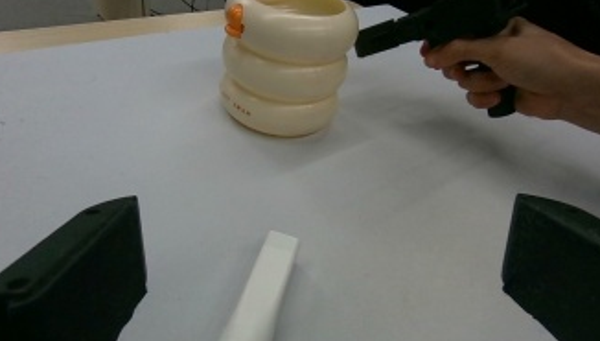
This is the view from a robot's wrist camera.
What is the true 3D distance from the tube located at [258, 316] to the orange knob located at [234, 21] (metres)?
0.201
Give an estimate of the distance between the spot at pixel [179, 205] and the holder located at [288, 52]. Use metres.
0.129
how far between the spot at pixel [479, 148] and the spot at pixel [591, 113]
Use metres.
0.092
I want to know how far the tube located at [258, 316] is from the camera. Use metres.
0.190
